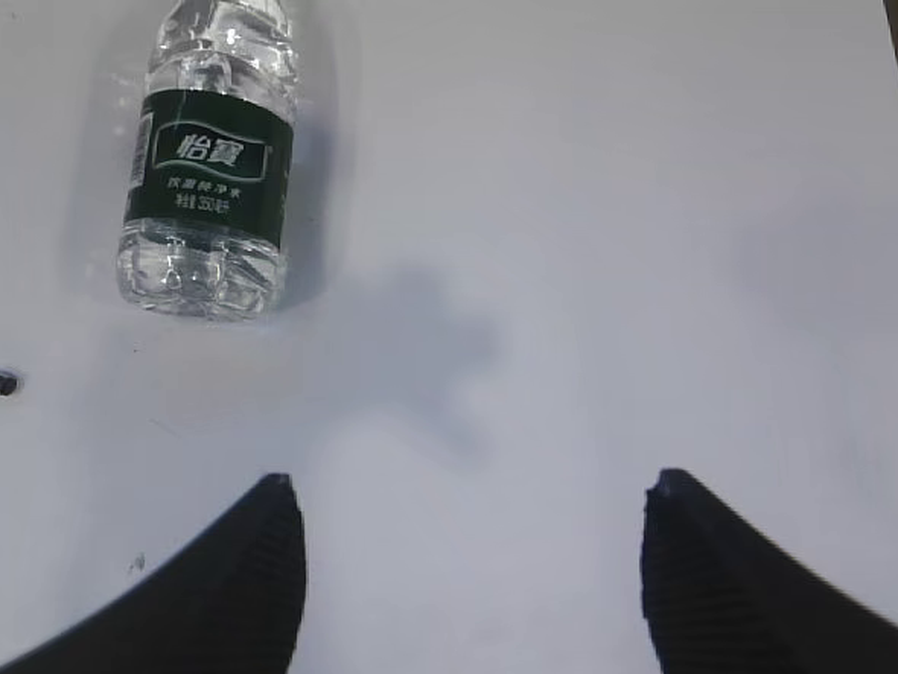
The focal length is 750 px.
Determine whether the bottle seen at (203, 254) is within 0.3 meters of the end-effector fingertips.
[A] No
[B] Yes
[B] Yes
